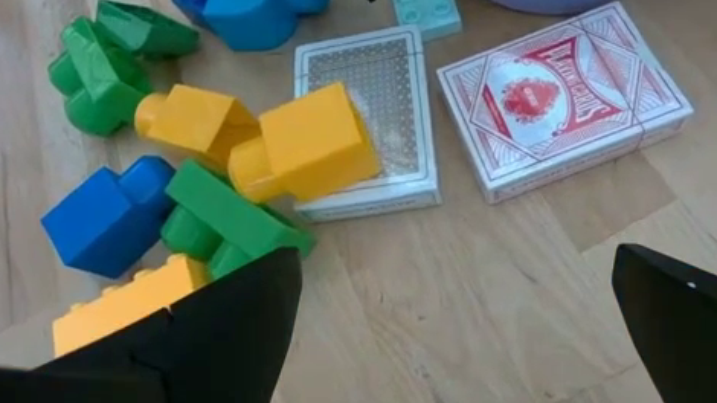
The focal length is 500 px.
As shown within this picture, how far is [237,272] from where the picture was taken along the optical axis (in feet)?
0.302

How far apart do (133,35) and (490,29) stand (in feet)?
0.629

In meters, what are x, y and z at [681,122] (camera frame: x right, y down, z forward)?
(0.134, -0.033, 0.191)

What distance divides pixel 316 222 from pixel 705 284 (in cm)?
17.6

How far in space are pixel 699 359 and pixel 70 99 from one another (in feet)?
0.985

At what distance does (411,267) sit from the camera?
0.710 feet

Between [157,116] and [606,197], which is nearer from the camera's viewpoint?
[606,197]

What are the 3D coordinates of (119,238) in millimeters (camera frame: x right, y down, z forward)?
(-111, 17, 242)

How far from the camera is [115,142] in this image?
0.960 ft

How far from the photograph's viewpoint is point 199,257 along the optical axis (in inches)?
8.94

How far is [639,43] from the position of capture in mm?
202

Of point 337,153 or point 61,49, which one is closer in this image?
point 337,153

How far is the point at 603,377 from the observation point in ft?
0.590

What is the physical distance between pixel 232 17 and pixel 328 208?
0.405ft

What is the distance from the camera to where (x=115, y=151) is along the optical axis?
290 mm

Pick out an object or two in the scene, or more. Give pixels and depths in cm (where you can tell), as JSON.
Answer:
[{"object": "patterned card box", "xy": [369, 116]}, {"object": "red-backed card deck", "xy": [559, 101], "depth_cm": 20.3}]

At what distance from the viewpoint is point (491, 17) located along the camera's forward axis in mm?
251

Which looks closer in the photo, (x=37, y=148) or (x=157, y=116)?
(x=157, y=116)
